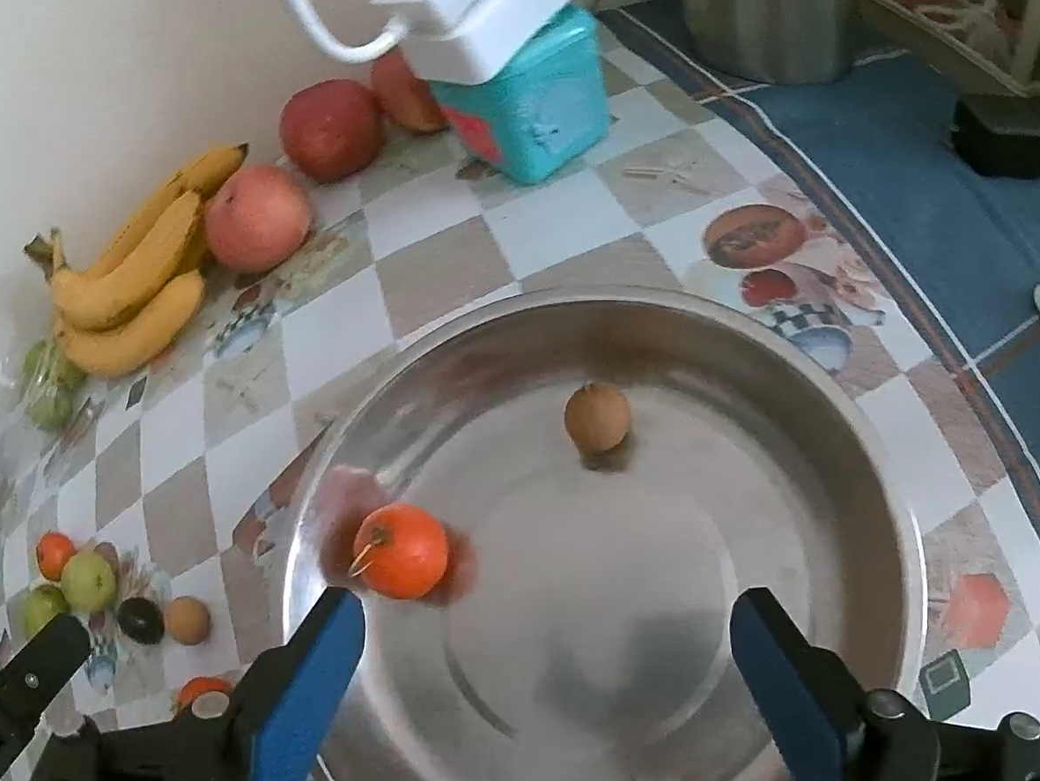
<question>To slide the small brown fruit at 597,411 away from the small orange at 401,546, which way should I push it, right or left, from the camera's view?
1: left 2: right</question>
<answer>2</answer>
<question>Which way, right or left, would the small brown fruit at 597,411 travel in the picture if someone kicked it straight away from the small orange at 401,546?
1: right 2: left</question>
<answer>1</answer>
